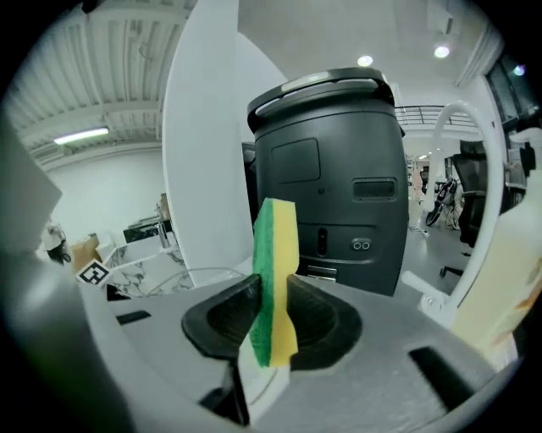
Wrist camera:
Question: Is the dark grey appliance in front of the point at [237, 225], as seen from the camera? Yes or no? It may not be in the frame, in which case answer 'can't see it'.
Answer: yes

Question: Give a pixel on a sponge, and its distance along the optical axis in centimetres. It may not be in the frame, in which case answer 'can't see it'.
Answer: [275, 271], 9.9 centimetres

